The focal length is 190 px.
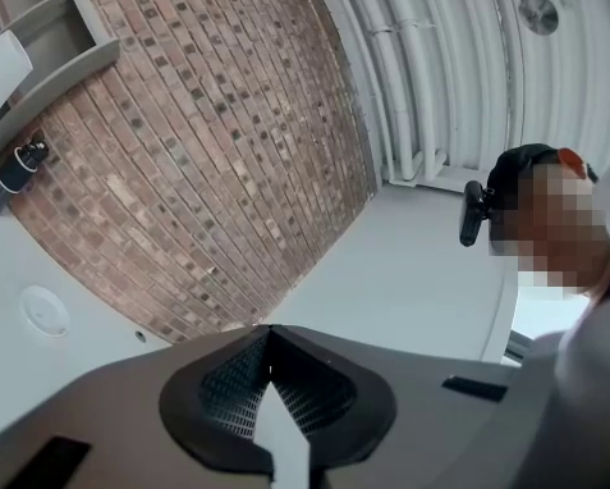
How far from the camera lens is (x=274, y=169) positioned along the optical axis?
847 millimetres

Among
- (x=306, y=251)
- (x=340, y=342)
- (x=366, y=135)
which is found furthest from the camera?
(x=366, y=135)

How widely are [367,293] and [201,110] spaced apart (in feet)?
4.03

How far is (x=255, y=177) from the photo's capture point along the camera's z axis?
2.586ft

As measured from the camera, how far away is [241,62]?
0.56m

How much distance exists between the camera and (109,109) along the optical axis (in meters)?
0.32

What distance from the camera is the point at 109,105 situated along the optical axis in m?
0.32

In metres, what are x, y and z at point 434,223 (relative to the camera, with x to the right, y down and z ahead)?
(0.986, -0.148, 1.373)

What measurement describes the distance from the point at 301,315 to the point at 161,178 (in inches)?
39.47

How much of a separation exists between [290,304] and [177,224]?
32.24 inches

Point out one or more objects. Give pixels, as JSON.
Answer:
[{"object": "plate", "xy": [44, 311]}]

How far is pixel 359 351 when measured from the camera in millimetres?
79

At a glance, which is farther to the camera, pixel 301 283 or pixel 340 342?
pixel 301 283

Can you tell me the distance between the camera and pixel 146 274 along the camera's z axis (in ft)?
1.89

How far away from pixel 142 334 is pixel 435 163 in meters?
2.02

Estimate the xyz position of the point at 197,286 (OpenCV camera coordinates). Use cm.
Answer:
(-46.1, 18.8, 75.1)

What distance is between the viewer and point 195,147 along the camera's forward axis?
56.8 cm

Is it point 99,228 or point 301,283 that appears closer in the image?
point 99,228
